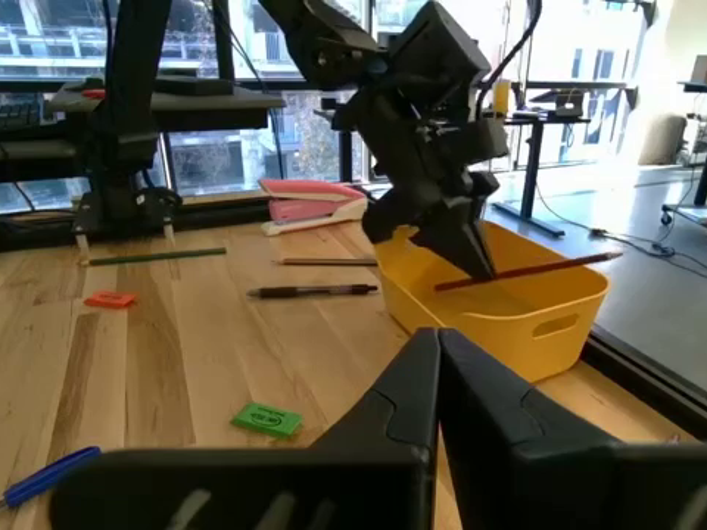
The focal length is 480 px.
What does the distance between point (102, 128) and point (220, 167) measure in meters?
2.933

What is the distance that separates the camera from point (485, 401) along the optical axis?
0.227ft

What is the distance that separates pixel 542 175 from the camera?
4206 mm

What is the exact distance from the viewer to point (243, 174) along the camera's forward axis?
11.548 feet

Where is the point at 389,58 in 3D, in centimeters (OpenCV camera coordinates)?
(3.5, -19.6, 45.0)

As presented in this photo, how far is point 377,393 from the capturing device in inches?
2.83

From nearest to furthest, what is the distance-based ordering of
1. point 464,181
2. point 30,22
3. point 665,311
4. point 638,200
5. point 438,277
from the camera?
point 464,181, point 438,277, point 665,311, point 30,22, point 638,200

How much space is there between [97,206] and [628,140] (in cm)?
512.8

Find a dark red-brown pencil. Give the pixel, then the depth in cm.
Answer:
(558, 265), 42.7 cm

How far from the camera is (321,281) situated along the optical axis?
0.568 meters

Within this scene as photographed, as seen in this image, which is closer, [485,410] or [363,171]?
[485,410]

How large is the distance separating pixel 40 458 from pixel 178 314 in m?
0.193

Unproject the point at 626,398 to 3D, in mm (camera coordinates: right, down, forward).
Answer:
(220, 107, 363)

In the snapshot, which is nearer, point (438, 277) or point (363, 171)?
point (438, 277)

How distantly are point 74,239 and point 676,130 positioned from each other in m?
5.624

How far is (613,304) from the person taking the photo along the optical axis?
228.0 cm

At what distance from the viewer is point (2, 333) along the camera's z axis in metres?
0.470

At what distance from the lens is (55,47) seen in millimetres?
2911
